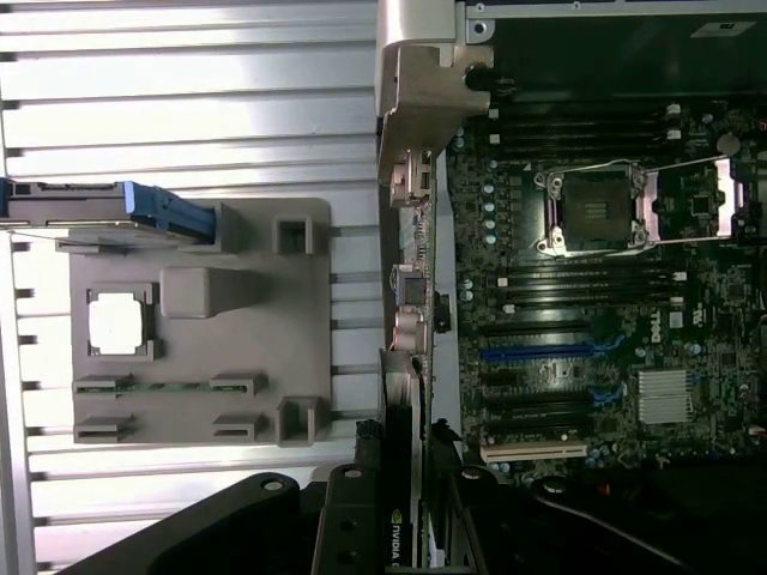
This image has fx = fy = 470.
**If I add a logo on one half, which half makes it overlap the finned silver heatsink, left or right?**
Right

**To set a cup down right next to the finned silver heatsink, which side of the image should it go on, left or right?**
Right

